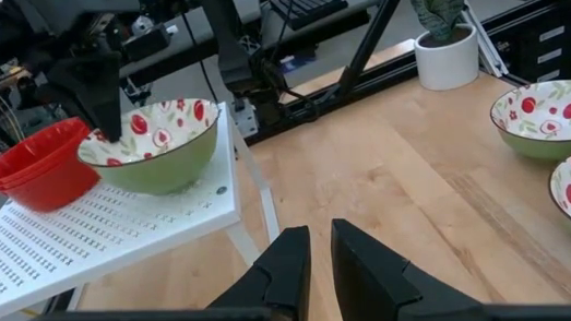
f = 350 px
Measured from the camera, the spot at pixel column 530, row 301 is 29.1 cm away.
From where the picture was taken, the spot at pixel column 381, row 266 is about 7.2 cm away.
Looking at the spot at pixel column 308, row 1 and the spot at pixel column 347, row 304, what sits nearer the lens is the spot at pixel column 347, row 304.
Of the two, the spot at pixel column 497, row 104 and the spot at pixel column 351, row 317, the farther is the spot at pixel column 497, row 104.
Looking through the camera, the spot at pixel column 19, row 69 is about 33.9 cm away.
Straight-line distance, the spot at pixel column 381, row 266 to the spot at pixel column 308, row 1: 109.0 cm.
